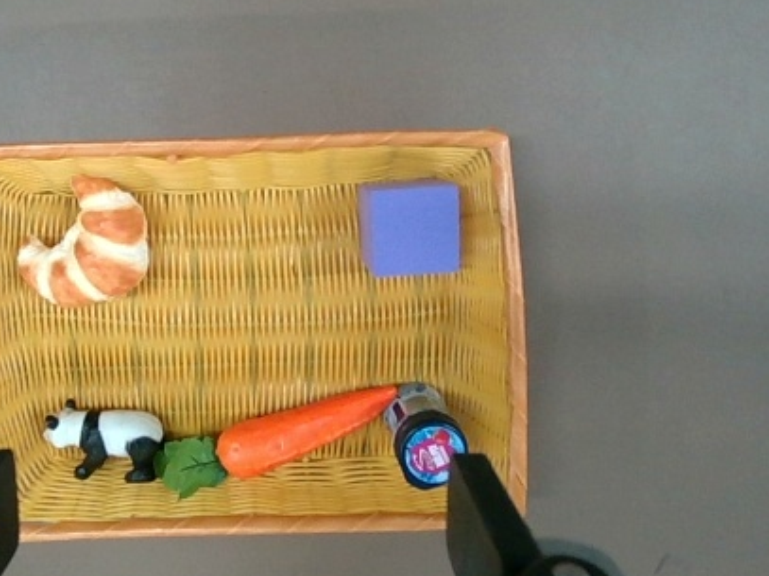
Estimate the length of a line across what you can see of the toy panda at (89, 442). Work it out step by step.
Actual size ≈ 8.6 cm
Opposite edges: (43, 435), (155, 452)
Apparent size = sqrt((155 - 43)^2 + (452 - 435)^2) = 113 px
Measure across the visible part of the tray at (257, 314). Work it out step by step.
Actual size ≈ 27.6 cm
Opposite edges: (227, 140), (241, 530)
Apparent size = sqrt((241 - 227)^2 + (530 - 140)^2) = 390 px
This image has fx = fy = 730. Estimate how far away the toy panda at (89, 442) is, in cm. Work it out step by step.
Depth = focal length * actual size / apparent size = 730 * 8.6 / 113 = 55.6 cm
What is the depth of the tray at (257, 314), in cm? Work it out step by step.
Depth = focal length * actual size / apparent size = 730 * 27.6 / 390 = 51.7 cm
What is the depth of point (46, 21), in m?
0.556
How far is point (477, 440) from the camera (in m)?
0.548
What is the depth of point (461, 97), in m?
0.561
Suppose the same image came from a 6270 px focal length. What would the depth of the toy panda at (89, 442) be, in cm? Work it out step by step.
Depth = focal length * actual size / apparent size = 6270 * 8.6 / 113 = 477.2 cm
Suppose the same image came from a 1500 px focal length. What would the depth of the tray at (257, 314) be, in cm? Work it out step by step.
Depth = focal length * actual size / apparent size = 1500 * 27.6 / 390 = 106.2 cm
